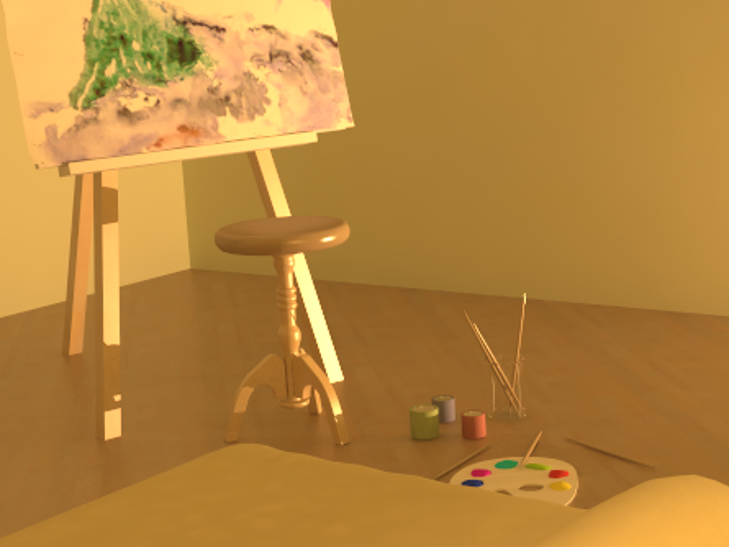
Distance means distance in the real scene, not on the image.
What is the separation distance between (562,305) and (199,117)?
5.60 feet

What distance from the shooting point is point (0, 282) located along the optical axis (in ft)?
18.2

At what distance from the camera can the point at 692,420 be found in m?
3.75

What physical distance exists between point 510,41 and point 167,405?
1.89 metres

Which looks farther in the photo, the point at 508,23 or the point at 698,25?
the point at 508,23

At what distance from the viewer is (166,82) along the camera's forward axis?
13.1 ft

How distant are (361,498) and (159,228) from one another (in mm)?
4273

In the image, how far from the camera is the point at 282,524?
1959 mm

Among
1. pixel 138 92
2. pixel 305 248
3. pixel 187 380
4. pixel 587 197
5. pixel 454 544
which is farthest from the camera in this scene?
pixel 587 197

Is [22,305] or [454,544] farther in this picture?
[22,305]

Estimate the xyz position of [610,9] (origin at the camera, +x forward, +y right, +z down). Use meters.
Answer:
(4.89, 0.83, -0.89)

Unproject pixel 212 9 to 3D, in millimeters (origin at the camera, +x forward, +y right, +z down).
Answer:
(4104, -435, -755)

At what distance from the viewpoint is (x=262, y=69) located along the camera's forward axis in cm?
418

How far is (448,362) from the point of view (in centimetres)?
446

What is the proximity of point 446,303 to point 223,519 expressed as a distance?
11.0 ft

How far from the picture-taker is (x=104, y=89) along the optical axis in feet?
12.7

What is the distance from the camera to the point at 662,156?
4.88 metres

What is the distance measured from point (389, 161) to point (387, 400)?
1686 mm

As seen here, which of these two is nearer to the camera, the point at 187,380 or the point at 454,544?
the point at 454,544

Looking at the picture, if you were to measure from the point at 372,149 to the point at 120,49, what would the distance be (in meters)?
1.84

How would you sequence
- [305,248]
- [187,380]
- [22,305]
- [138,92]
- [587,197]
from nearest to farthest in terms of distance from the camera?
[305,248], [138,92], [187,380], [587,197], [22,305]

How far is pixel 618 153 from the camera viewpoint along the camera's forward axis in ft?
16.3

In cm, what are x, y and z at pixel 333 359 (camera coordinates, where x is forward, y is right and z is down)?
(432, -9, 25)
